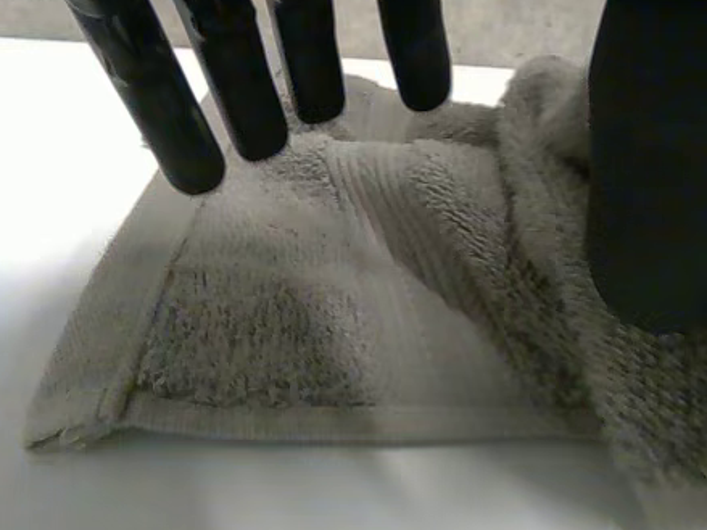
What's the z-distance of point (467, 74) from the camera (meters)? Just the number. 0.725
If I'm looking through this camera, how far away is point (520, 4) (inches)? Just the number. 30.1
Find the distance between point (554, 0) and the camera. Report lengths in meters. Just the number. 0.782
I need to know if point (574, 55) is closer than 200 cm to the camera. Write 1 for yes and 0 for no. 1
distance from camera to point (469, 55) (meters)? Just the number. 0.765
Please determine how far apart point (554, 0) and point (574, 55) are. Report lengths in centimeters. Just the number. 8.5
